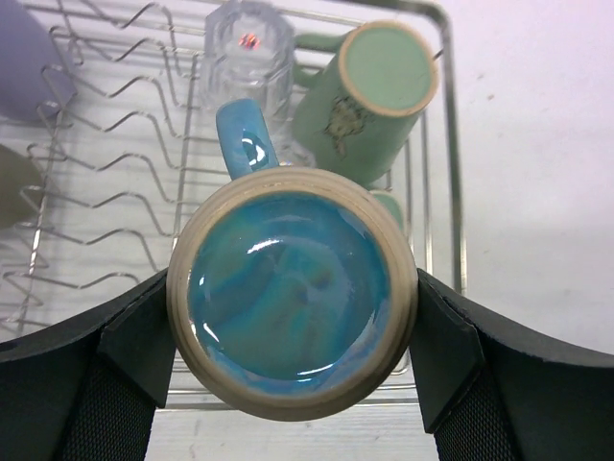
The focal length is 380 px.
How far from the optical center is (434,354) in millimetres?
109

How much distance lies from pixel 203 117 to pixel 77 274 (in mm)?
182

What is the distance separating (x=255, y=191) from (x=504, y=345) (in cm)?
8.1

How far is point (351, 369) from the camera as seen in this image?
0.12 metres

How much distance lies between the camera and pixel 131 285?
32.5 centimetres

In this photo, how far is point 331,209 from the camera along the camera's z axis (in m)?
0.12

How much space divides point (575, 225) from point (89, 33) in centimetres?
54.8

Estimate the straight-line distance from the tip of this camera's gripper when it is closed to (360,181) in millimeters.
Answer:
225

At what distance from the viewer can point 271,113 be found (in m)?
0.30

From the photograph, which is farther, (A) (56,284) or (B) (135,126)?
(B) (135,126)

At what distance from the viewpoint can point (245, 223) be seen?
0.12 meters

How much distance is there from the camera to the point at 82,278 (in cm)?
32.0

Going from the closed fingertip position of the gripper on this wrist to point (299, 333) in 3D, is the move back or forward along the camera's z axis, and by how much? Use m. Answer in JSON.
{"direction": "back", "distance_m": 0.024}

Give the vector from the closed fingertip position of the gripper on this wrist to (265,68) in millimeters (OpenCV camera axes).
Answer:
(-25, -141, 114)

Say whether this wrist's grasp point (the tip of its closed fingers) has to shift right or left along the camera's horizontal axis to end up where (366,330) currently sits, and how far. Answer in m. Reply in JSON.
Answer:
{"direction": "right", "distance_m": 0.026}

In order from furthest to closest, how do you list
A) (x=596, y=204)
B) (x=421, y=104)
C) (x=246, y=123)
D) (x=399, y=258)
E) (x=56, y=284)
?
(x=596, y=204) → (x=56, y=284) → (x=421, y=104) → (x=246, y=123) → (x=399, y=258)

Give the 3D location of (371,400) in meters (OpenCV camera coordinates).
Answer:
(0.054, 0.153, 0.342)

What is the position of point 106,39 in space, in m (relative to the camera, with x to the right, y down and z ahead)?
(-0.202, -0.190, 0.362)

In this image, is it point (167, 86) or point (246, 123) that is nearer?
point (246, 123)

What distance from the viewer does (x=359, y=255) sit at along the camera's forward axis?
0.402 ft

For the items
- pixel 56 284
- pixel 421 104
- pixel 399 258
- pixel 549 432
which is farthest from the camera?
pixel 56 284

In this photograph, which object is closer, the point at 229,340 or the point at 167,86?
the point at 229,340

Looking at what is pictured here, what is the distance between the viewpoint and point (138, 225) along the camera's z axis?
0.34 meters

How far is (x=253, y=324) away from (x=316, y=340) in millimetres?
21

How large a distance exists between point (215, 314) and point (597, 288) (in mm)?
447

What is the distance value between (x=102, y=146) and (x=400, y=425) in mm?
377

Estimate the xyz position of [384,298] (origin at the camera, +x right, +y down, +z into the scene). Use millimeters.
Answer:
(23, 21, 121)
